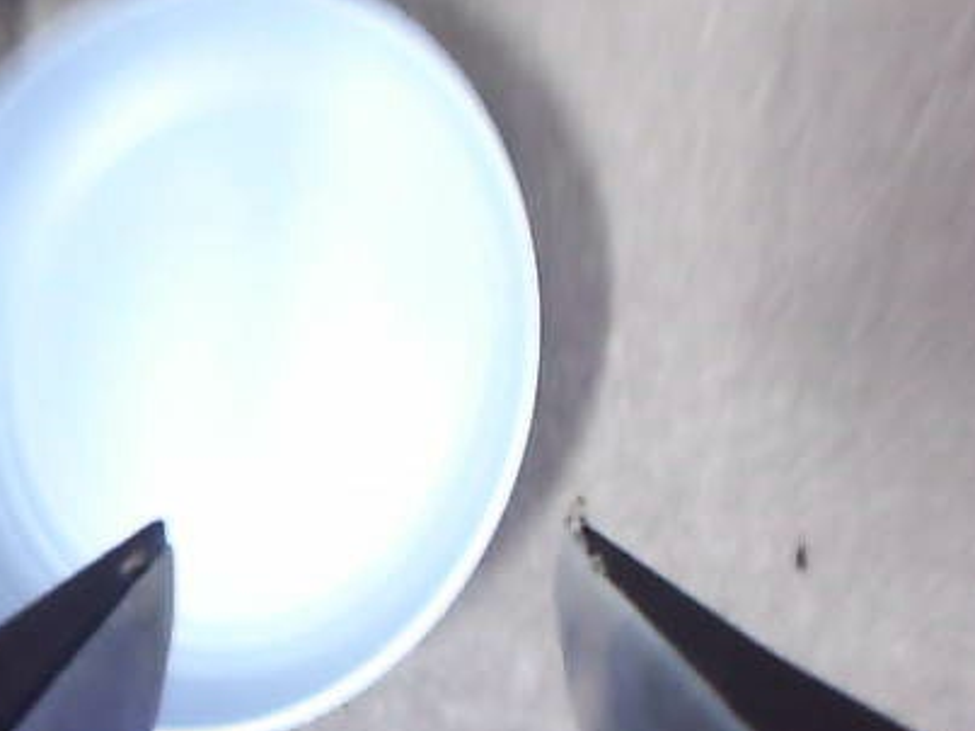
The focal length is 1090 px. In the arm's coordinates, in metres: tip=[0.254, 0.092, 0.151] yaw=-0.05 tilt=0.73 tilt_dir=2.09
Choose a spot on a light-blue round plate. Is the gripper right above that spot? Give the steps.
Light-blue round plate: pixel (211, 332)
Going straight down, the gripper lands at: (641, 600)
Offset right in the image ~ -0.118 m
Offset up in the image ~ 0.072 m
Image right, in the arm's axes = (cos(yaw), sin(yaw)) = (cos(-0.05), sin(-0.05)) = (0.999, -0.050)
Image up, in the arm's axes = (-sin(yaw), cos(yaw)) = (0.050, 0.999)
Move = offset right * image right + offset up * image up = -0.118 * (0.999, -0.050) + 0.072 * (0.050, 0.999) = (-0.114, 0.078) m
Goal = tip + move = (0.254, 0.092) + (-0.114, 0.078) = (0.140, 0.170) m
Length of the move = sqrt((-0.114)**2 + 0.078**2) = 0.138 m
Lined up (within 0.02 m)? 0.138 >= 0.02, so no
